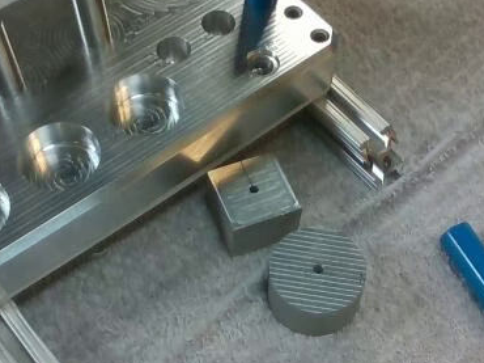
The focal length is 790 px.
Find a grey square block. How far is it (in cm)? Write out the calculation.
Location: (258, 210)
Endpoints: (216, 216), (292, 190)
Apparent span = √((292 − 216)² + (216 − 190)²) = 80 px
Real span ≈ 4.2 cm
Distance = focal length × real span / apparent span = 790 × 4.2 / 80 = 41.5 cm
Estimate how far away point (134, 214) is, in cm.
41.7
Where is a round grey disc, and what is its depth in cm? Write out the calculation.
Location: (315, 267)
Endpoints: (312, 335), (321, 229)
Apparent span = √((321 − 312)² + (335 − 229)²) = 106 px
Real span ≈ 5.4 cm
Distance = focal length × real span / apparent span = 790 × 5.4 / 106 = 40.2 cm
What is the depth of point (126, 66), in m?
0.42
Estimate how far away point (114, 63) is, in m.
0.42
